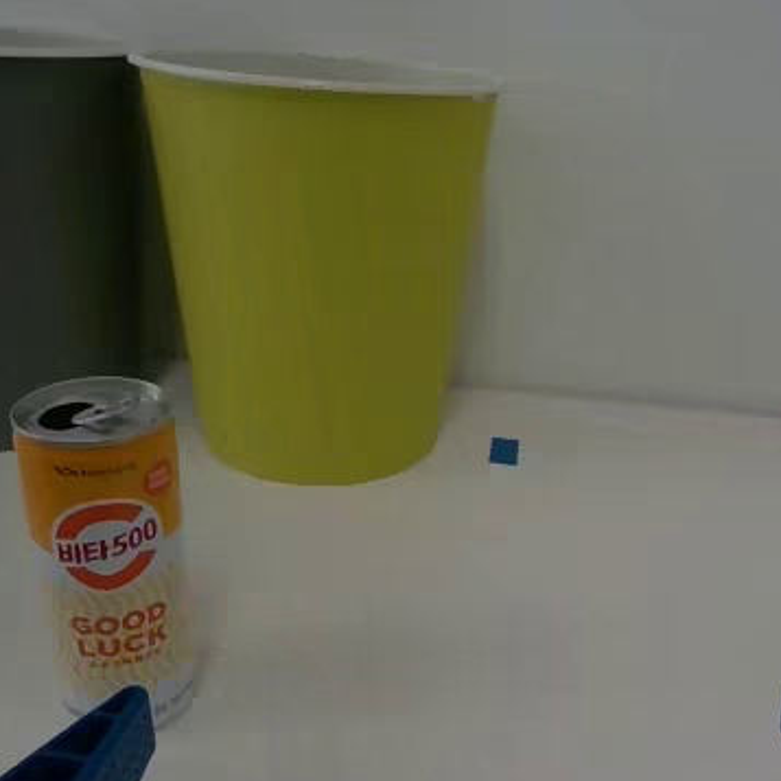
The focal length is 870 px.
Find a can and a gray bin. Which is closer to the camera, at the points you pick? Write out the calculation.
Can: pixel (99, 480), depth ~ 28.0 cm
Gray bin: pixel (44, 162), depth ~ 45.5 cm
Comparison: 28.0 < 45.5
Closer to the camera: can
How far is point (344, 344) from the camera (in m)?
0.476
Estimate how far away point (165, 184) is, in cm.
45.7
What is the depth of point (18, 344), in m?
0.498
